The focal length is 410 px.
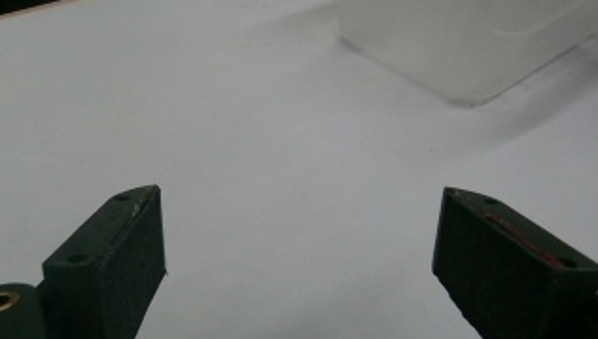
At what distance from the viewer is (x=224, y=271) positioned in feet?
0.584

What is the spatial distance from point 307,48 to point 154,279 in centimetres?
26.0

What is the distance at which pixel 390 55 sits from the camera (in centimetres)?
28.9

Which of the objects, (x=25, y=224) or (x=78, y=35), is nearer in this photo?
(x=25, y=224)

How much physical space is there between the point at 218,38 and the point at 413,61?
151 millimetres

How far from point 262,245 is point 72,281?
0.420 feet

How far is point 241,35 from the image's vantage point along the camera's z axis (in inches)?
13.13

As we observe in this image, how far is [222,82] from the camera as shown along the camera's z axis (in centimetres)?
28.5

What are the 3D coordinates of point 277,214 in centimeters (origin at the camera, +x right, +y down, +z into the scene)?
(-1.1, 2.3, 20.2)

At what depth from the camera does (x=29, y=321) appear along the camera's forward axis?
5.6 centimetres

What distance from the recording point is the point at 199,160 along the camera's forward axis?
0.229 metres

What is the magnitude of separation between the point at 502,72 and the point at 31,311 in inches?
10.47

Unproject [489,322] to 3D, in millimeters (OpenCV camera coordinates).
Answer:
(38, 31, 85)

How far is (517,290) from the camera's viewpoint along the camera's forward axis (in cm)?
7.8

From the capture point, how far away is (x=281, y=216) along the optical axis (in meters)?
0.201

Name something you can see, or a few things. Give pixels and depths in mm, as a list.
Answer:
- container (474, 27): 231 mm

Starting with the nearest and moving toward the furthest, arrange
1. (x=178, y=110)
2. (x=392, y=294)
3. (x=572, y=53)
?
(x=392, y=294) < (x=178, y=110) < (x=572, y=53)

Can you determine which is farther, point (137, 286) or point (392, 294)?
point (392, 294)
